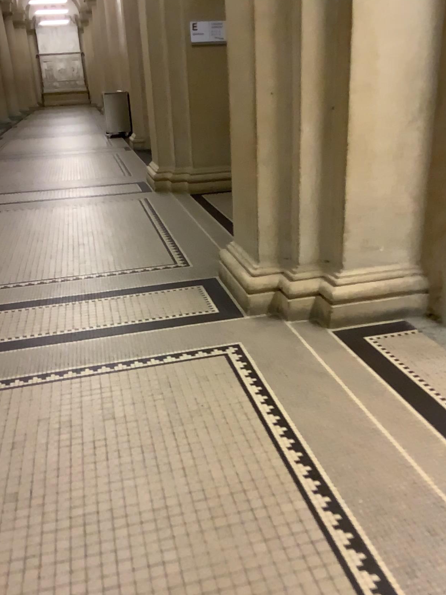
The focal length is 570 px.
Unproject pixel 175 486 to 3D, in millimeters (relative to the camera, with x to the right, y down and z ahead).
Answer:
(-162, 640, 1911)

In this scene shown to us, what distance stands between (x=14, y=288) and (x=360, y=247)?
234 centimetres

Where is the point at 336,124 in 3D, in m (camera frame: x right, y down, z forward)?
(0.55, -0.84, 2.77)

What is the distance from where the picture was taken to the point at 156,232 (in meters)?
4.86

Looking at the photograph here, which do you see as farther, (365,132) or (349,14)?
(365,132)

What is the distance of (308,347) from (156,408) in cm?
88

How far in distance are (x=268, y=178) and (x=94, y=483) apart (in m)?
1.82

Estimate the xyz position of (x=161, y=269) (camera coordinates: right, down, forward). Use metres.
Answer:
(-0.44, -0.20, 4.04)

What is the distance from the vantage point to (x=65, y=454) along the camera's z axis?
210cm

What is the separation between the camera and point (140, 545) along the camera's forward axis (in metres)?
1.67

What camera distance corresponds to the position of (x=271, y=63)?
2.83 meters

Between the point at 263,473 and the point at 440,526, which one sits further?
the point at 263,473

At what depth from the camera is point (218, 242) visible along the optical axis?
4535 millimetres

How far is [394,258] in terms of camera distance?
3044 mm

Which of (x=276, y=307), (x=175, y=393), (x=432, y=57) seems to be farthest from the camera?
(x=276, y=307)

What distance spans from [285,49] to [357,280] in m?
1.22

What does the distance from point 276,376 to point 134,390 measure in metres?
0.64

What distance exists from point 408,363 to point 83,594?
1.74 meters

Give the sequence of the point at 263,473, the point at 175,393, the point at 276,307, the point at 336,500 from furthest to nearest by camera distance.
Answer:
the point at 276,307
the point at 175,393
the point at 263,473
the point at 336,500

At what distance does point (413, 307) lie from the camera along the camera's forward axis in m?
3.08

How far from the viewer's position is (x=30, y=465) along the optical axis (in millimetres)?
2047

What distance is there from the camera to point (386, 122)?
2.77 metres

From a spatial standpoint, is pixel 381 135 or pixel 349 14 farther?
pixel 381 135
